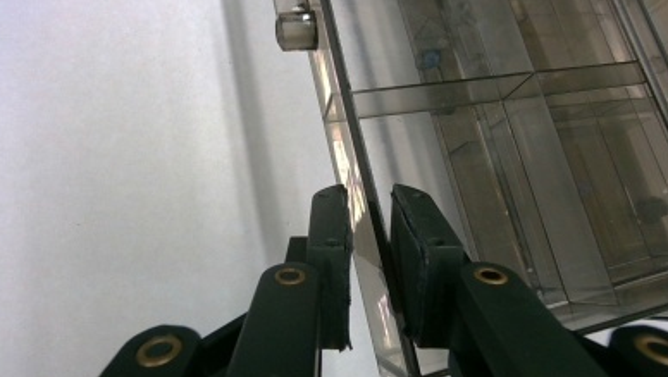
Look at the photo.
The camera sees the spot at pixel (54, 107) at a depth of 0.162 m.
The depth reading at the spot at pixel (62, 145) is 0.159 m.
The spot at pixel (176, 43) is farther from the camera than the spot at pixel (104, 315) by 0.039 m.
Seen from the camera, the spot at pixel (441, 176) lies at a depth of 0.195 m.
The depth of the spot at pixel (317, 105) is 0.193 m.
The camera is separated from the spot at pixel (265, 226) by 0.170 m.
